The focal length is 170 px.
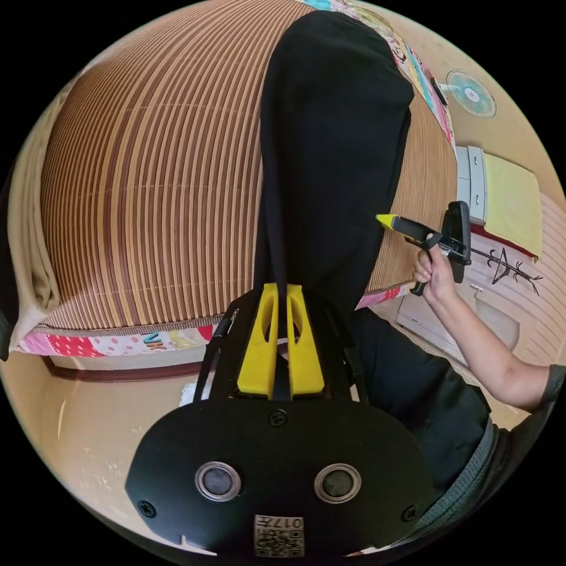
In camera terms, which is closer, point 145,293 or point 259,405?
point 259,405

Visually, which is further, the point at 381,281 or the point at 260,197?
the point at 381,281

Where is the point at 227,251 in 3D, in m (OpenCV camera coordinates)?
(-0.073, -0.047, 0.195)

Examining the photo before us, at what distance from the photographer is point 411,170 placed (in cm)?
29.0

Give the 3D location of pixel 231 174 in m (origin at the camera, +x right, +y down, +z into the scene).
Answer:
(-0.064, -0.133, 0.159)

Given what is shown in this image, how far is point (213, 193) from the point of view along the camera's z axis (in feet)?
0.525

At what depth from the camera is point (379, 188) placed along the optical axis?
230mm

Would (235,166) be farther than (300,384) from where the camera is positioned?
Yes

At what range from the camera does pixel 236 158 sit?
15.4 centimetres

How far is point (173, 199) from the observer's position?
14.1cm

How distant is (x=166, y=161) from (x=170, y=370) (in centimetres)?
127.5

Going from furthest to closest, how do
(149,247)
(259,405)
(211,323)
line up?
(211,323) > (149,247) > (259,405)

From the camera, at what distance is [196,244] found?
17.4cm

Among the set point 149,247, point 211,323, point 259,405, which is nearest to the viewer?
point 259,405

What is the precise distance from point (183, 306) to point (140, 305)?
0.060m

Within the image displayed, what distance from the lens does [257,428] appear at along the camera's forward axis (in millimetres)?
43

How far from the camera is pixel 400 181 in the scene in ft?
0.933

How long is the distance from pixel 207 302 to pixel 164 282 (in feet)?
0.206

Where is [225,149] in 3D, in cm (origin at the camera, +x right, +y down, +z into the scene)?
(-7.0, -16.0, 14.2)

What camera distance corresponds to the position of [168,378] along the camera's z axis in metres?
0.893

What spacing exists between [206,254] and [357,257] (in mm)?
234

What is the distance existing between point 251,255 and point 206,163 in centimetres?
12.8

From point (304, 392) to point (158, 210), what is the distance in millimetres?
210
